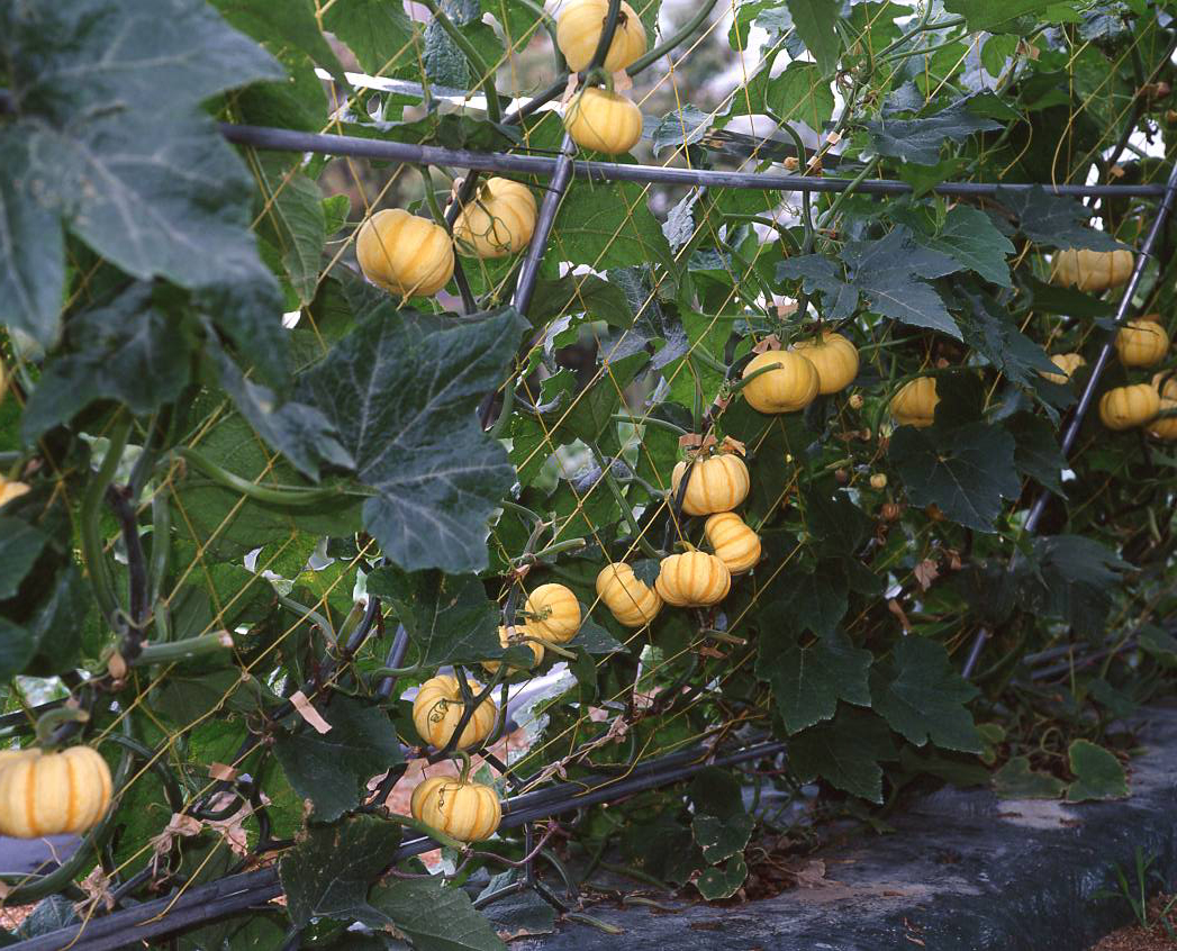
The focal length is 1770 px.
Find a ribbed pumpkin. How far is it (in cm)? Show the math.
Pixel: (405, 253)
Edge pixels: (359, 231), (452, 275)
Size in the image = sqrt((452 - 359)^2 + (275 - 231)^2) = 103 px
Real size: about 9.1 cm
Distance from the camera = focal length * real size / size in the image = 1770 * 9.1 / 103 = 156.4 cm
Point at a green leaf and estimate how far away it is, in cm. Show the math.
Pixel: (422, 428)
Edge pixels: (407, 314), (441, 568)
Size in the image = sqrt((441 - 407)^2 + (568 - 314)^2) = 256 px
Real size: about 20.5 cm
Distance from the camera = focal length * real size / size in the image = 1770 * 20.5 / 256 = 141.7 cm
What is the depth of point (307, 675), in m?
1.670
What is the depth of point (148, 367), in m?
1.236
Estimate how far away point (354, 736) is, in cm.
161.5
